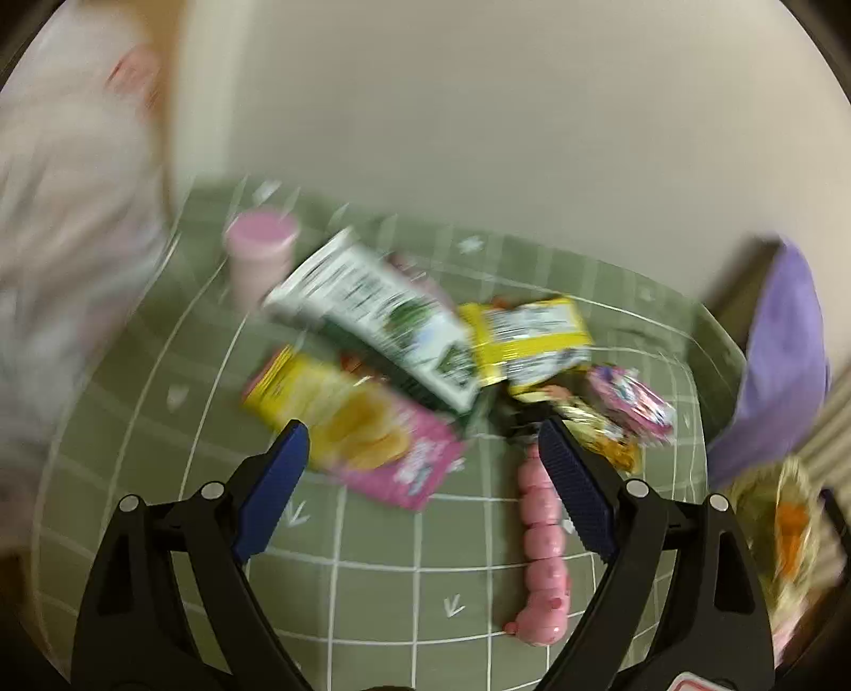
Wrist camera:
[request] Please state which is smaller in reality, the yellow packet or the pink cup.
[reply] pink cup
[request] Moving the pink cup horizontally to reach the yellow packet: right or left?
[reply] right
